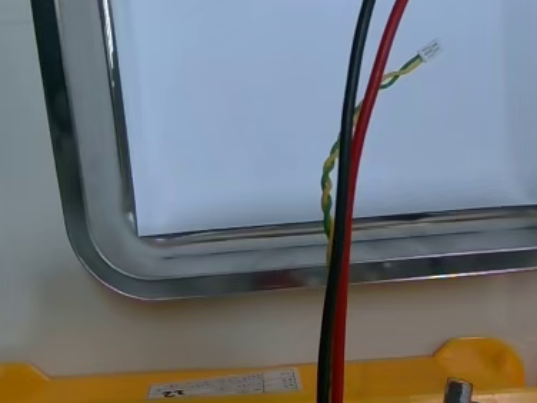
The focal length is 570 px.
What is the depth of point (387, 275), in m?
0.258
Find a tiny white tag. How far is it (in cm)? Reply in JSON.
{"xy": [287, 379], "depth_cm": 27.5}
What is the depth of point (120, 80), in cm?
27.1
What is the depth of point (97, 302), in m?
0.290
